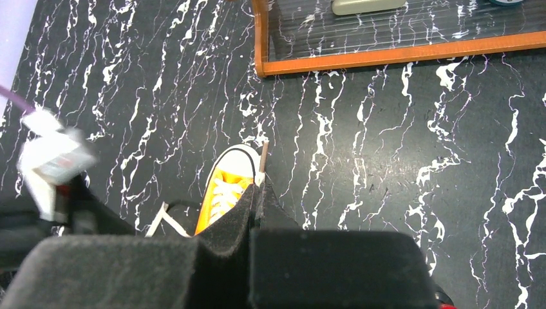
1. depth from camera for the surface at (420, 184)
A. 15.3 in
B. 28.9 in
A
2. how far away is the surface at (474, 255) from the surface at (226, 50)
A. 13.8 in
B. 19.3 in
B
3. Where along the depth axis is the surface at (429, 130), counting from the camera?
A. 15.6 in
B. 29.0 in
A
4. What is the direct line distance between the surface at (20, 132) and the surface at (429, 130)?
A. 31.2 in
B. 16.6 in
A
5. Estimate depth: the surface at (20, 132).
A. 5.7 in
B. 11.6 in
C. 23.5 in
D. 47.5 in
C
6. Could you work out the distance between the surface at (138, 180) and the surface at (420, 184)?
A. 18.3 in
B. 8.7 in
A
